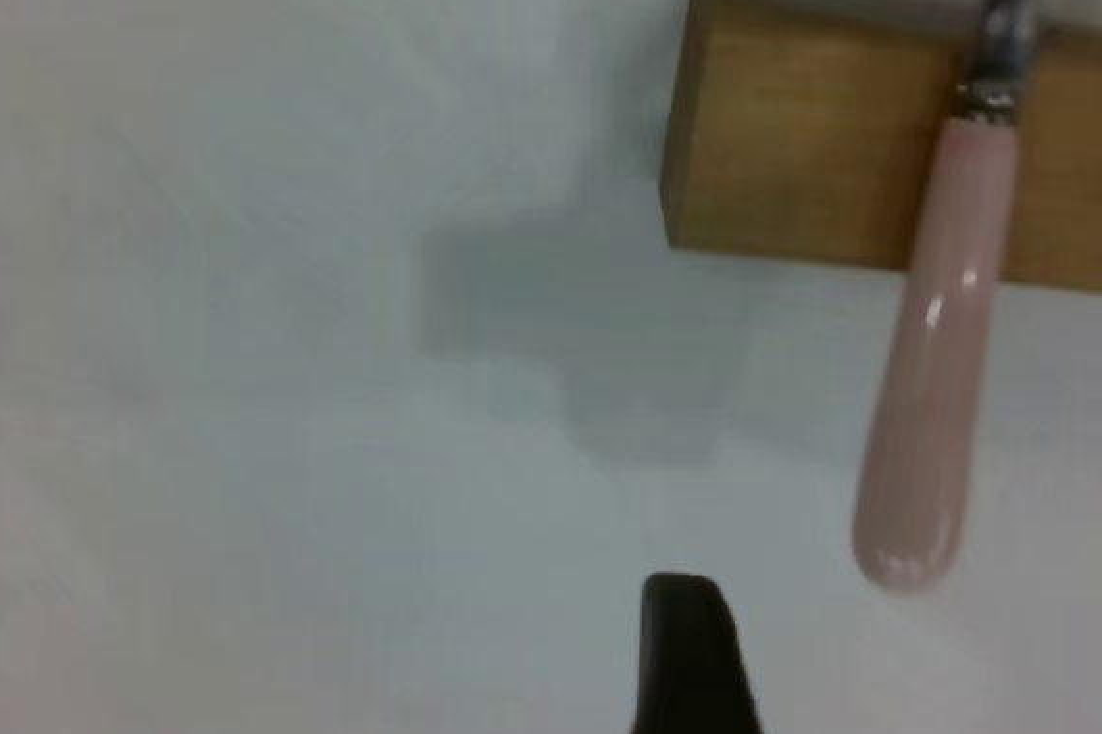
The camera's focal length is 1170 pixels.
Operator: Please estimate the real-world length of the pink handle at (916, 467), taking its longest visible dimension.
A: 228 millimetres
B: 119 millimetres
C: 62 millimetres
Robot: C
